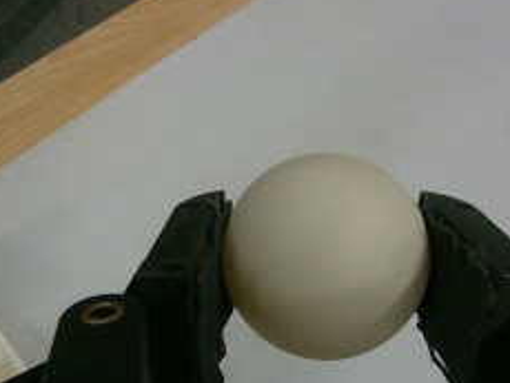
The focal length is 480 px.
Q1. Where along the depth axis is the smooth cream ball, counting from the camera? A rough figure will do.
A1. 3 inches.

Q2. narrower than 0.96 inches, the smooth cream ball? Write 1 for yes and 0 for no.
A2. 0

